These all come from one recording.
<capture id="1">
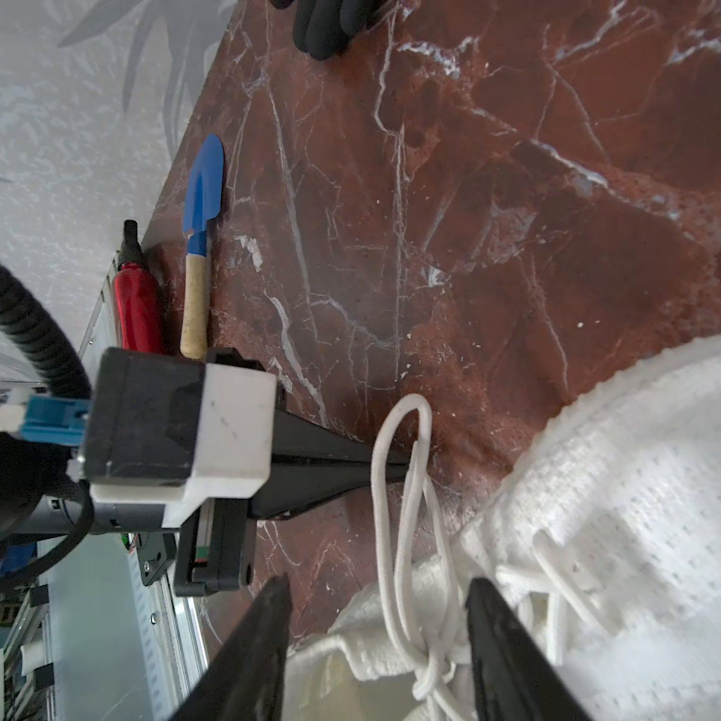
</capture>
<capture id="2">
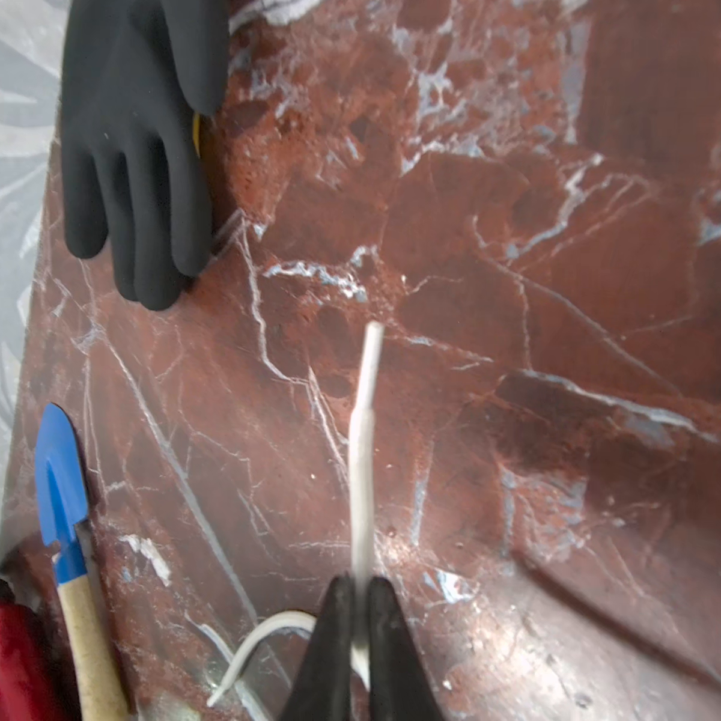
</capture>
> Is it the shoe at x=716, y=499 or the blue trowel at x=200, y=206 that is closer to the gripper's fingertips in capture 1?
The shoe
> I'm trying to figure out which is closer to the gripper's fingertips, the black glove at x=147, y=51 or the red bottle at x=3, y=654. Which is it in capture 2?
The black glove
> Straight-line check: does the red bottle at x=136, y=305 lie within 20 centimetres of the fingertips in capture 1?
No
